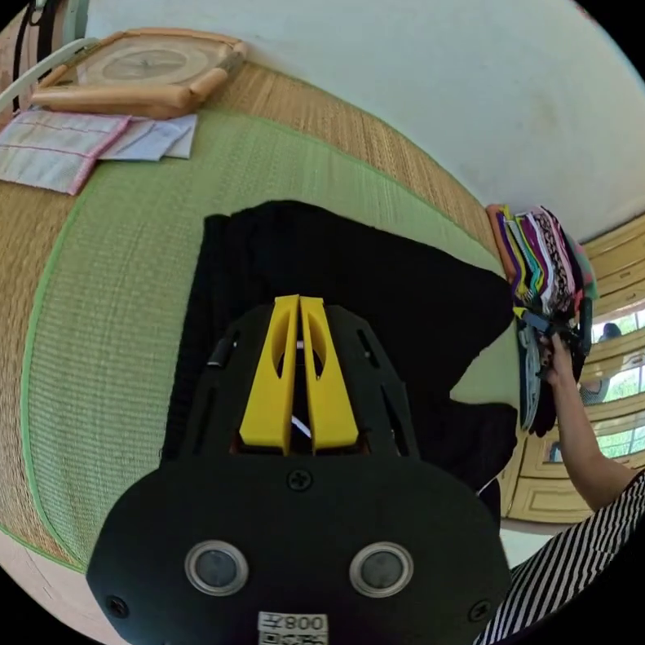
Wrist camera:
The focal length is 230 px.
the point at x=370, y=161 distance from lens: 518 mm.
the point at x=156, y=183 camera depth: 243 mm.
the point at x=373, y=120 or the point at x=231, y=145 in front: The point at x=231, y=145.
